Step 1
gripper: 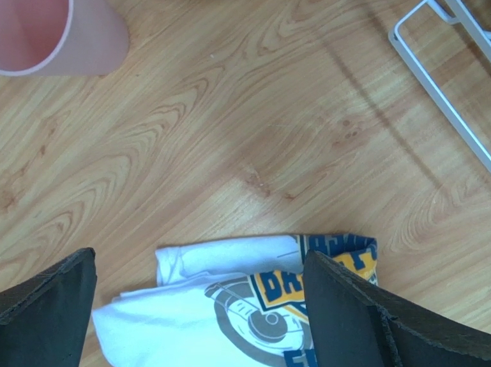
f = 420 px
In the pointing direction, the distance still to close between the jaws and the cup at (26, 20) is 238 millimeters.
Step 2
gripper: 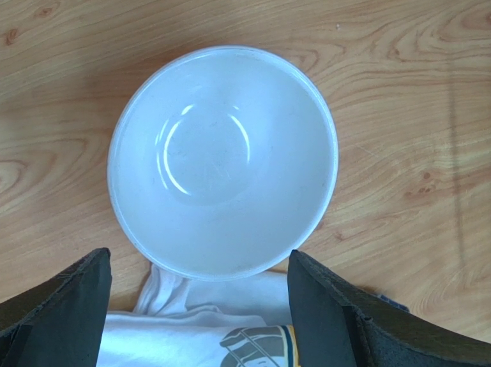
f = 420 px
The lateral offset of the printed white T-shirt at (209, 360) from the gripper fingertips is 6 millimeters right.
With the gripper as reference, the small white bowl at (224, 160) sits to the right.
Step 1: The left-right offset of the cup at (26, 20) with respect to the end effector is 137 millimeters left.
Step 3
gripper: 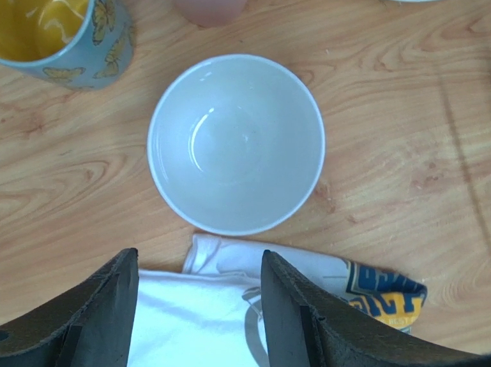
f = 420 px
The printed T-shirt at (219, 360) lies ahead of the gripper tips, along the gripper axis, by 44 millimeters.
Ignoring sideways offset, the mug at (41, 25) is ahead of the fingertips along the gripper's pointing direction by 246 millimeters.
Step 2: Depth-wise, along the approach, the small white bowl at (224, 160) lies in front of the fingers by 98 millimeters.
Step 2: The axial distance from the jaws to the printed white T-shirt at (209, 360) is 16 millimeters.
